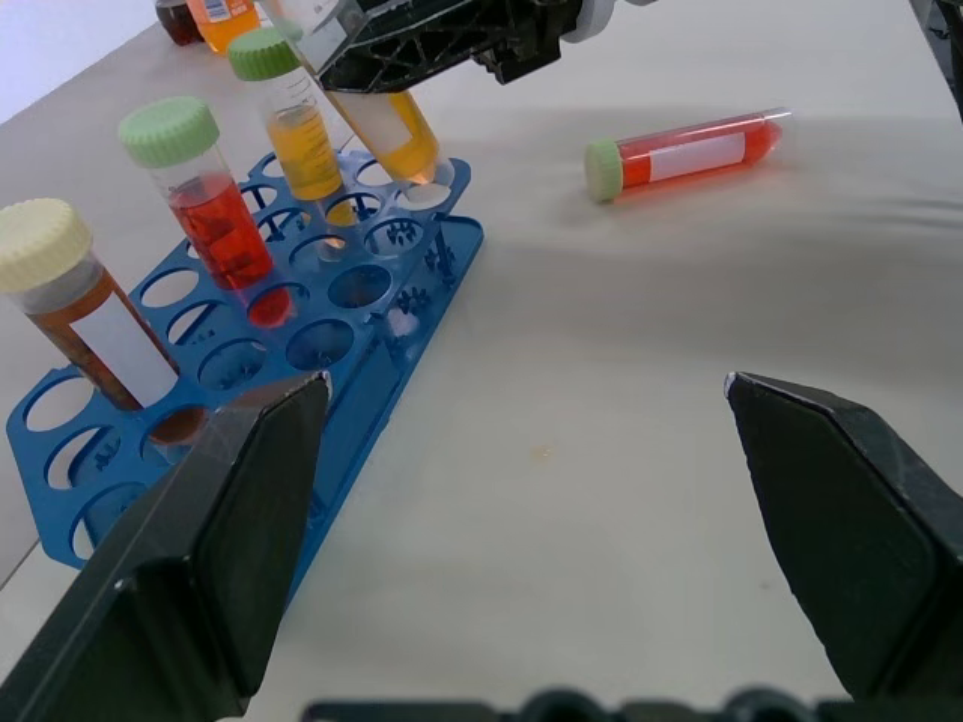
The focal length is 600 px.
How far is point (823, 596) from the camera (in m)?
0.08
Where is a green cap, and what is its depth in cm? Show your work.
Position in the image: (166, 134)
Edges: (126, 149), (212, 114)
Size in the image = sqrt((212 - 126)^2 + (149 - 114)^2) = 93 px
Physical size ≈ 3.3 cm
Distance = focal length * physical size / size in the image = 600 * 3.3 / 93 = 21.3 cm
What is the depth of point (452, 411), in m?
0.26
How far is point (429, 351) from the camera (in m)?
0.29
